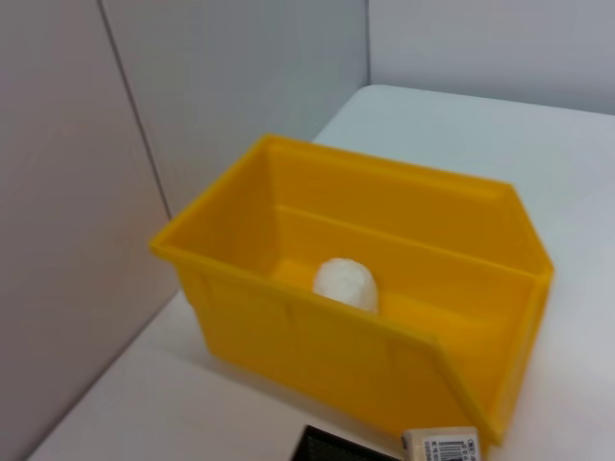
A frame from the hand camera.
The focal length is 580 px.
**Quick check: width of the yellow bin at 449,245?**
169 mm

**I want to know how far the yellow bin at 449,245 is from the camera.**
411 mm

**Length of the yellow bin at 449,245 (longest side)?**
246 mm

